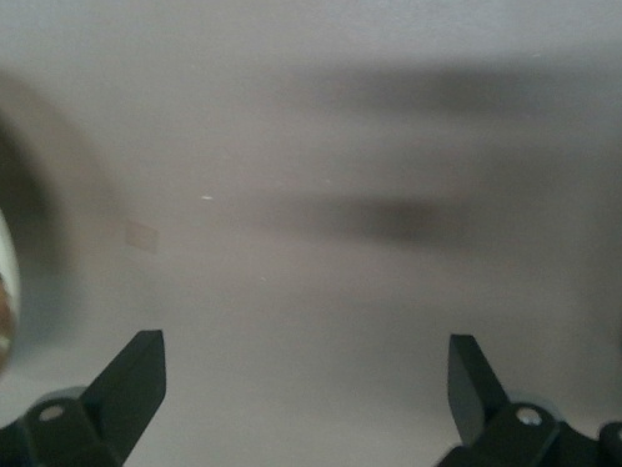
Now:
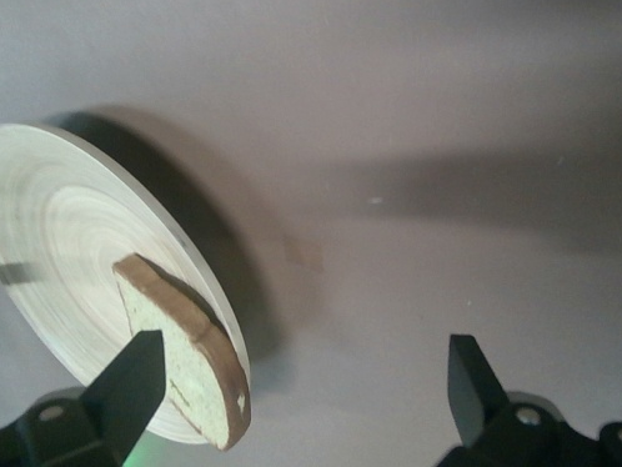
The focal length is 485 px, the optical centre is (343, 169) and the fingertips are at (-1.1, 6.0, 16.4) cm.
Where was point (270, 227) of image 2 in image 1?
[107, 207]
